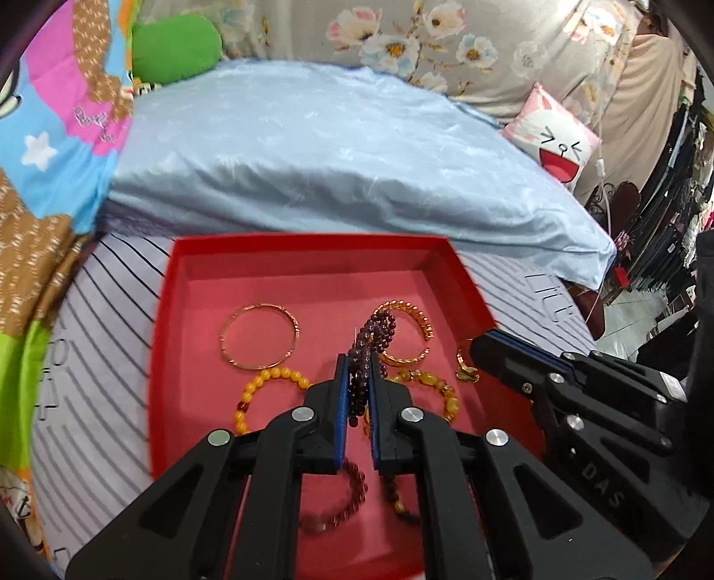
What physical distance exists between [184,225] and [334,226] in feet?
0.69

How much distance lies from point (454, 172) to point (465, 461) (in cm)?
44.4

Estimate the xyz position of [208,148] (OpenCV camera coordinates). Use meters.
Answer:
(-0.190, -0.181, 0.279)

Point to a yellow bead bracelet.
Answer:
(266, 376)

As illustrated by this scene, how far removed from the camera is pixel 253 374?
0.588ft

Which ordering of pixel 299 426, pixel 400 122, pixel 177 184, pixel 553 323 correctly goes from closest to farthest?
pixel 299 426, pixel 177 184, pixel 553 323, pixel 400 122

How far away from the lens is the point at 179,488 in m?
0.04

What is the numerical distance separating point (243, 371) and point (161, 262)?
0.14 metres

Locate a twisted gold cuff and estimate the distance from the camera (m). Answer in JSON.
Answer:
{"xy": [418, 318], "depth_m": 0.240}

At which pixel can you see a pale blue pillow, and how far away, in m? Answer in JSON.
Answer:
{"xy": [335, 156], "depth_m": 0.330}

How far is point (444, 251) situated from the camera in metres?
0.25

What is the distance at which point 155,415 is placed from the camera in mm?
109

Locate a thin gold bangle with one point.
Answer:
[259, 335]

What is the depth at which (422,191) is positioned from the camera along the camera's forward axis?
34.8 centimetres

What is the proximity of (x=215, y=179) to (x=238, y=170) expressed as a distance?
29 mm

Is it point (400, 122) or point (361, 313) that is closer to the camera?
point (361, 313)

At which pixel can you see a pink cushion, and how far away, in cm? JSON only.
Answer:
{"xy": [554, 134], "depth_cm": 72.8}

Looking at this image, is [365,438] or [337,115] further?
[337,115]

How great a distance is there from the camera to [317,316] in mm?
221

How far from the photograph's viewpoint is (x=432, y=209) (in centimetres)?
36.7

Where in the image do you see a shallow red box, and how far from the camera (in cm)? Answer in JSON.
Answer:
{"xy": [308, 250], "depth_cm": 22.1}

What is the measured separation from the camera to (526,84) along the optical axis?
754mm

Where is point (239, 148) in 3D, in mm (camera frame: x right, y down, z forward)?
(-149, -179, 292)
